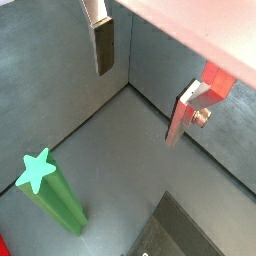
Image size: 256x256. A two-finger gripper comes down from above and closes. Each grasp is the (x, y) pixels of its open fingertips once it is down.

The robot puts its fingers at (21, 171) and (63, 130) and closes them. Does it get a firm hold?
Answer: No

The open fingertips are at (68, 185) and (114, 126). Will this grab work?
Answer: No

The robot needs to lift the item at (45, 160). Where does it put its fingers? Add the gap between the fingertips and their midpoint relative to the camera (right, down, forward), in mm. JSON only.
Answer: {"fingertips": [[24, 214], [69, 161]], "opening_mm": 57, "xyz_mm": [-82, 46, 166]}

